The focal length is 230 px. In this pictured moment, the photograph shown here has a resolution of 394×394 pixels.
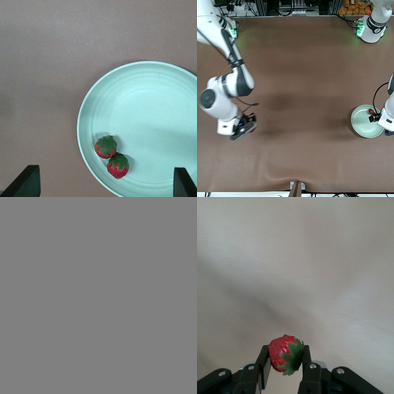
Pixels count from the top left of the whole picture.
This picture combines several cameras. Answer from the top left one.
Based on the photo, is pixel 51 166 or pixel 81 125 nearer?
pixel 81 125

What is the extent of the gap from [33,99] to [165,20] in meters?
0.232

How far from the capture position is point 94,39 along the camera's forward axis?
32.3cm

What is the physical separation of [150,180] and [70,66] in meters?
0.203

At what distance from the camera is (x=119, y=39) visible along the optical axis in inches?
12.27

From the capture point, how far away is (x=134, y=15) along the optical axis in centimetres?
30.0

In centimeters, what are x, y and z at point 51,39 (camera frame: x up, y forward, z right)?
(8.8, 34.4, -6.8)

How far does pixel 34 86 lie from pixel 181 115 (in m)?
0.226

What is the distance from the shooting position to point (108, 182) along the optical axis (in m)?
0.331

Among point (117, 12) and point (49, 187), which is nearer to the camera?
point (117, 12)

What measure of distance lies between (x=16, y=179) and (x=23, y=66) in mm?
262

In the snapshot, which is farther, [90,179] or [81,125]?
[90,179]

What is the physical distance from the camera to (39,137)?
0.381 meters

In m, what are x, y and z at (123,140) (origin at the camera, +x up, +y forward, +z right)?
(-0.061, 0.330, 0.037)

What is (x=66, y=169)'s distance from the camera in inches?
14.79

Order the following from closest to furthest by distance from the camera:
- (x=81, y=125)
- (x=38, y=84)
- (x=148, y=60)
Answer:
(x=148, y=60)
(x=81, y=125)
(x=38, y=84)

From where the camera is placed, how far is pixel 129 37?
307 millimetres

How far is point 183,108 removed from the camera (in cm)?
29.4

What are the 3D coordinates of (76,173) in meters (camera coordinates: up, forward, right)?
(-0.120, 0.371, -0.034)

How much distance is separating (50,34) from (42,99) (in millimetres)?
99

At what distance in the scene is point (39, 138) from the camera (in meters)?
0.381

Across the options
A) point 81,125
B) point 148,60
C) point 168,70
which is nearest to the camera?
point 168,70

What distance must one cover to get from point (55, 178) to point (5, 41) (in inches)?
9.25
